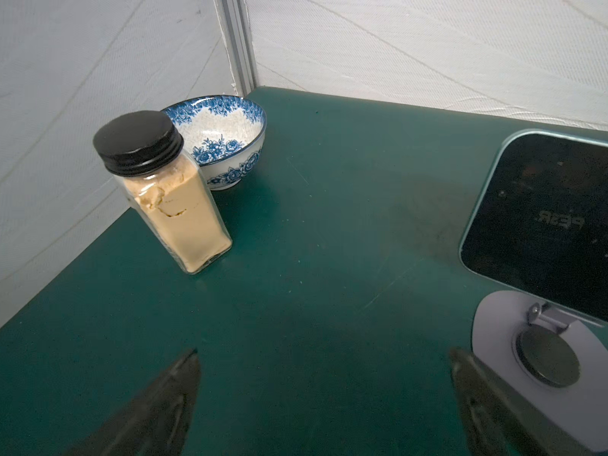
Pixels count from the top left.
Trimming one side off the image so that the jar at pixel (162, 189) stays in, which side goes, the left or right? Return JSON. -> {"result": "right"}
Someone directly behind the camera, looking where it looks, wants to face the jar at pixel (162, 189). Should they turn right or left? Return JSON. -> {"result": "left"}
